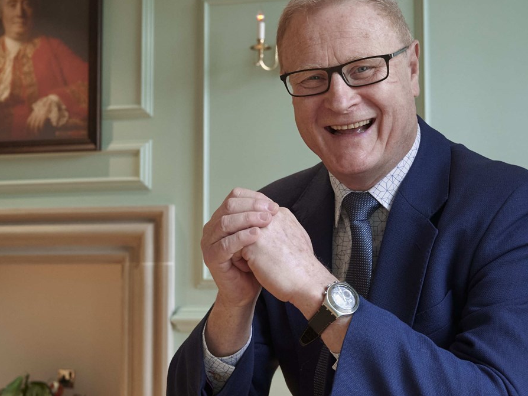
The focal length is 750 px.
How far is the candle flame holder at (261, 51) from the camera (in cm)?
334.4
